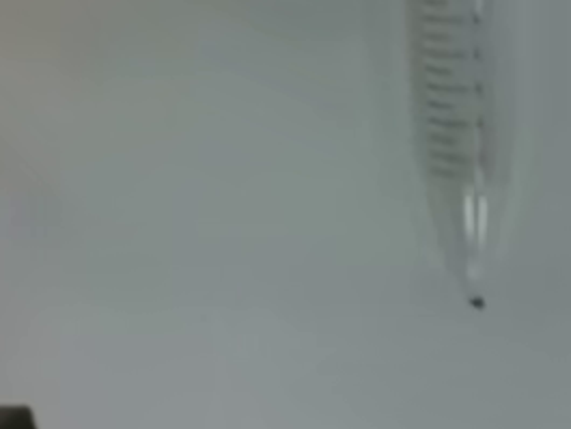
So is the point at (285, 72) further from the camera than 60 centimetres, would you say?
No.
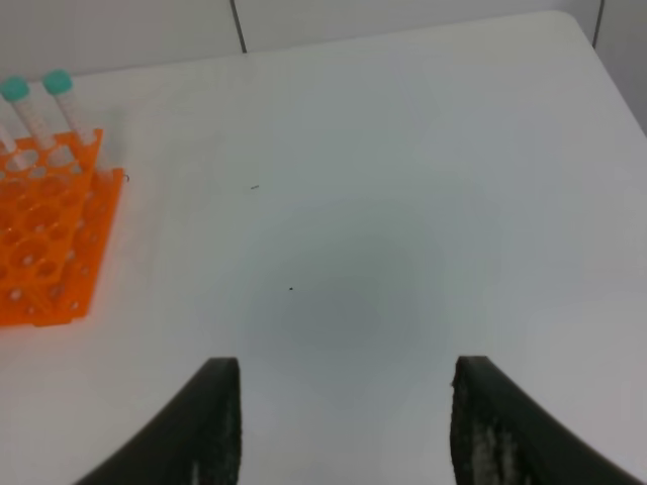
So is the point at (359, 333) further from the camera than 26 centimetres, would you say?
Yes.
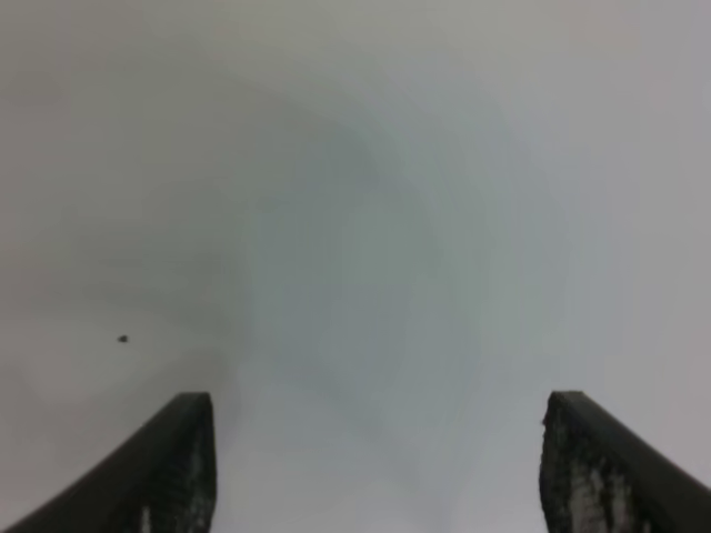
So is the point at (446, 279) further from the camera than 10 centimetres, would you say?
Yes.
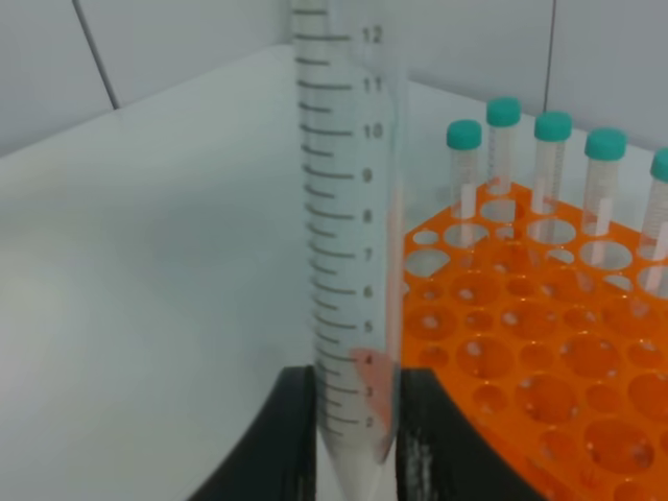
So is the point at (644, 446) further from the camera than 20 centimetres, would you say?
No.
